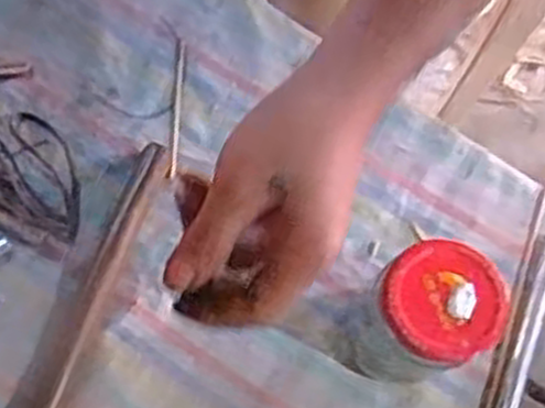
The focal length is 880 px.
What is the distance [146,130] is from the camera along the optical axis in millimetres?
576

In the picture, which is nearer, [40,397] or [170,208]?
[40,397]

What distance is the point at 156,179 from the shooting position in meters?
0.558

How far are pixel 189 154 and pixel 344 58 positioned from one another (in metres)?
0.185

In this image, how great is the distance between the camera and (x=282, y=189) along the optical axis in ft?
1.320

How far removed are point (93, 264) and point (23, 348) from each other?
0.066 m

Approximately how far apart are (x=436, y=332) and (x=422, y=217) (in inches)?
5.37

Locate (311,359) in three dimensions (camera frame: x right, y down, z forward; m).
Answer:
(0.023, 0.095, 0.548)

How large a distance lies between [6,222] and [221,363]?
0.161 metres

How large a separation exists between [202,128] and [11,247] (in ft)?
0.483

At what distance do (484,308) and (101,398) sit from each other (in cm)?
22.2

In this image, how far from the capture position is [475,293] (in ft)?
1.584

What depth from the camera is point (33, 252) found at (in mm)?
534

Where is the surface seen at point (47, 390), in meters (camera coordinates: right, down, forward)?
(-0.132, 0.111, 0.505)

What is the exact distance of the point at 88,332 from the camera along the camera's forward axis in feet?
1.706

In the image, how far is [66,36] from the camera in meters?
0.590

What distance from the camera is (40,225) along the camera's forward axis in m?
0.543

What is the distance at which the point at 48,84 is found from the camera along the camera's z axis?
0.577 metres

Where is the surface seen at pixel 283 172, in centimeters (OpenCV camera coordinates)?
(0.4, -1.4, 39.8)
